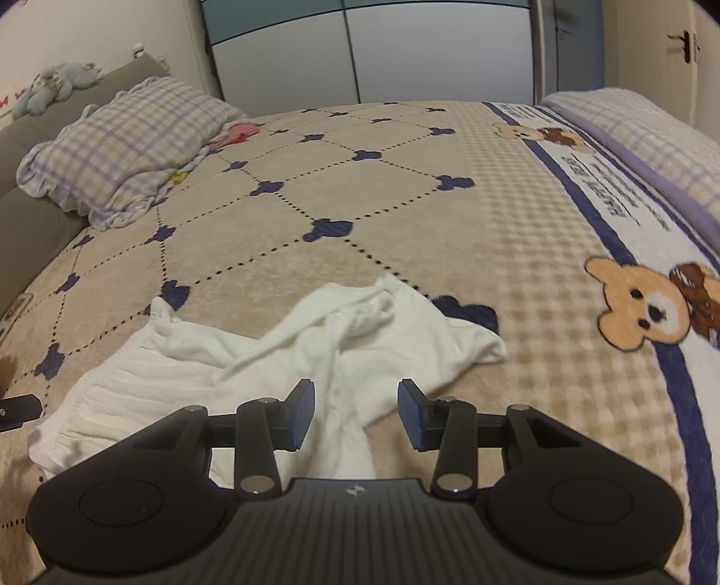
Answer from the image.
Prompt: I'm wondering how far point x=186, y=403 is from point x=484, y=47. Report lengths in mm. Tell me briefly.
Response: Roughly 1690 millimeters in a straight line.

Prompt: Which one is more in the foreground, point x=305, y=570 or point x=186, y=403? Tell me briefly.
Response: Looks like point x=305, y=570.

Prompt: What's farther from the viewpoint: point x=444, y=266 or point x=536, y=128? Answer in a sentence.
Response: Point x=536, y=128 is the more distant one.

Prompt: What's the camera depth reading for point x=261, y=513 (mm)? Answer in a sentence.
Response: It's 48 millimeters away.

Prompt: Estimate the distance between the camera and point x=533, y=176. Report lengths in mm. Answer in a sentence.
Response: Its depth is about 453 millimeters.

Prompt: Depth to point x=484, y=47, please. Report lengths in mm. Answer in a sentence.
Response: The depth is 1103 millimeters.

